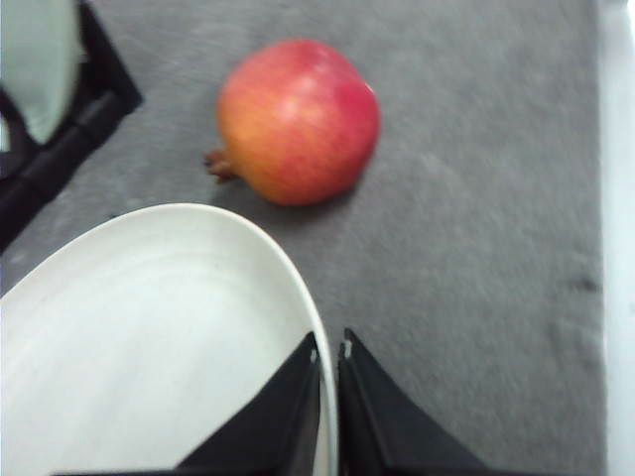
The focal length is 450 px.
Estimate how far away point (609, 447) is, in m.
0.152
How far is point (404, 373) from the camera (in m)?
0.181
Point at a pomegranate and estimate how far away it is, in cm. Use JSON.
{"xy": [299, 113], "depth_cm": 19.6}
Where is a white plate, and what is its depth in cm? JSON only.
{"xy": [153, 326], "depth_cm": 18.0}
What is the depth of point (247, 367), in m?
0.155
